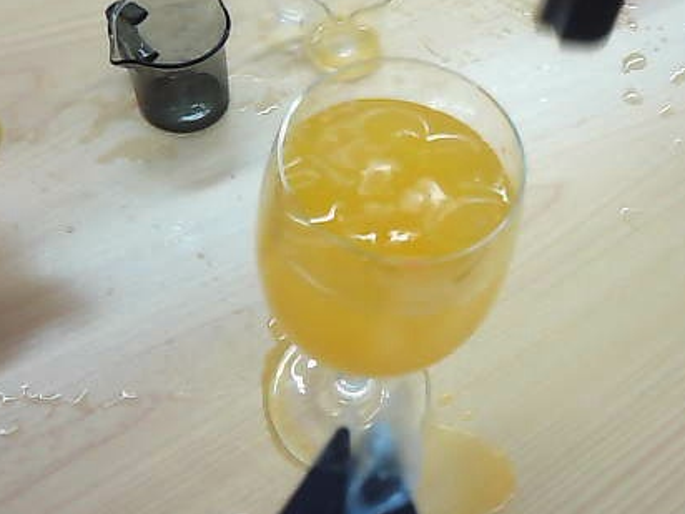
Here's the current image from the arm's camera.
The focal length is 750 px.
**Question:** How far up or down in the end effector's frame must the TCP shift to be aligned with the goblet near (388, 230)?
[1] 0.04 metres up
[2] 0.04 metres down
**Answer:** 2

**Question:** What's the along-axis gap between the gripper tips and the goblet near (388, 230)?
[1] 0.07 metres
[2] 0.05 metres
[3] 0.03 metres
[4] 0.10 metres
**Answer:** 4

